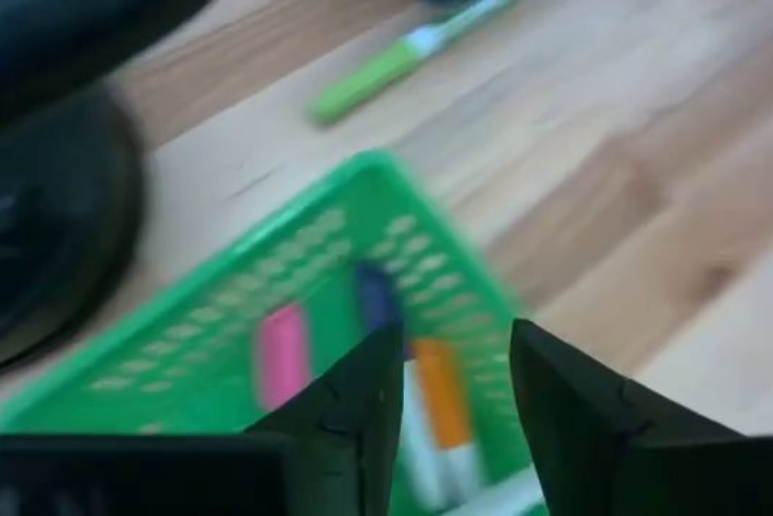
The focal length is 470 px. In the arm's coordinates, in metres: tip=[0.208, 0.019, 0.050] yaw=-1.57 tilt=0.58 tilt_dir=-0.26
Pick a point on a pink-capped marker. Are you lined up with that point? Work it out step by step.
Pink-capped marker: at (282, 337)
Going straight down, the gripper lands at: (422, 349)
Gap right in the image ~ -0.048 m
Gap up in the image ~ 0.005 m
Image right, in the arm's axes = (cos(yaw), sin(yaw)) = (cos(-1.57), sin(-1.57)) = (0.001, -1.000)
Image up, in the arm's axes = (-sin(yaw), cos(yaw)) = (1.000, 0.001)
Move = gap right * image right + gap up * image up = -0.048 * (0.001, -1.000) + 0.005 * (1.000, 0.001) = (0.005, 0.048) m
New position = tip + move = (0.208, 0.019) + (0.005, 0.048) = (0.213, 0.067) m
Length of the move = sqrt(0.005**2 + 0.048**2) = 0.048 m
Lined up (within 0.02 m)? 0.048 >= 0.02, so no
